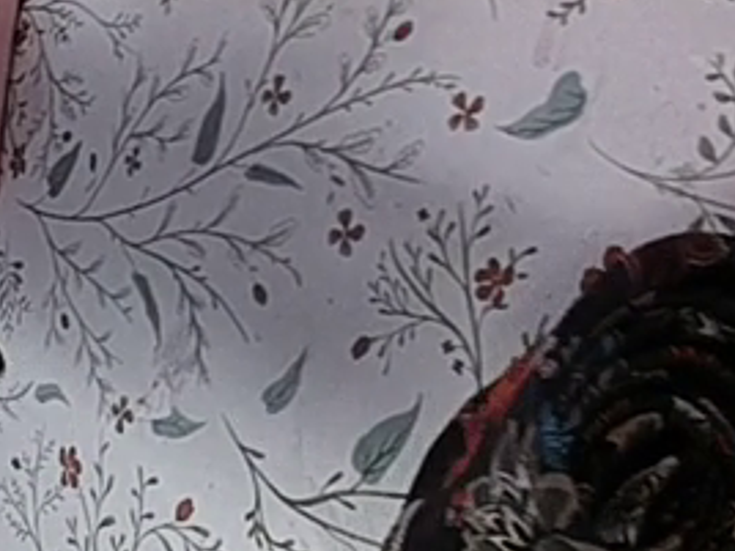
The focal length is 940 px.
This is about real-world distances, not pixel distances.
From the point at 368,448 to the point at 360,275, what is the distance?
0.052 metres

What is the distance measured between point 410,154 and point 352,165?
0.024 meters

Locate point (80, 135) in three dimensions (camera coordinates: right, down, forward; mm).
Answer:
(-131, -63, 411)

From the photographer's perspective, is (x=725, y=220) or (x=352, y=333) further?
(x=352, y=333)

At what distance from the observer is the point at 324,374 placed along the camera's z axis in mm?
288

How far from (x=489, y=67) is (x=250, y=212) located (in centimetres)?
10.4

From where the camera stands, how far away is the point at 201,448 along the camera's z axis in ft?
1.064

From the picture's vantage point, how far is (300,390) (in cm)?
29.5

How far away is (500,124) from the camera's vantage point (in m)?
0.254

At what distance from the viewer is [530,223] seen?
0.244 meters

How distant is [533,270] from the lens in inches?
9.57

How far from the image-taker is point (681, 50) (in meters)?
0.219

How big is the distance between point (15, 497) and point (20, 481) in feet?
0.033

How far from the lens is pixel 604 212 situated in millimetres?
230

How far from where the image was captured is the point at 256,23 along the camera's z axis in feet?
1.091

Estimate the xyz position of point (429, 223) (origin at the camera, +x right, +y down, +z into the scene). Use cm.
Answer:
(1.8, -1.5, 26.8)

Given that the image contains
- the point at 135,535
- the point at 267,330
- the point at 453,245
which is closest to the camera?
the point at 453,245

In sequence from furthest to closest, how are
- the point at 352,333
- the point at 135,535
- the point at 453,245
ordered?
the point at 135,535
the point at 352,333
the point at 453,245

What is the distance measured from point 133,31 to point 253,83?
0.095 meters

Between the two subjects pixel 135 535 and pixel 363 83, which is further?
pixel 135 535

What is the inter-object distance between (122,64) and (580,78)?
228 millimetres

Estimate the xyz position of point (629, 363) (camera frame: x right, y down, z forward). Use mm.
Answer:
(48, 16, 167)

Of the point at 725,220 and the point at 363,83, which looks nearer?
the point at 725,220
